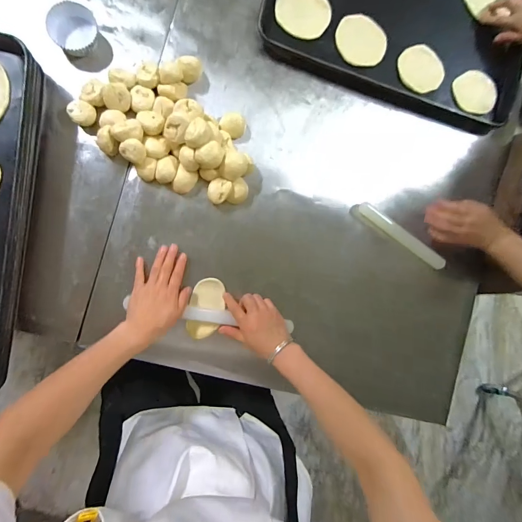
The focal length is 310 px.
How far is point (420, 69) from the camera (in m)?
0.69
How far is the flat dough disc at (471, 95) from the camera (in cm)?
71.1
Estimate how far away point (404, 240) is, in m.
0.66
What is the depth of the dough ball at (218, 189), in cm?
61.4
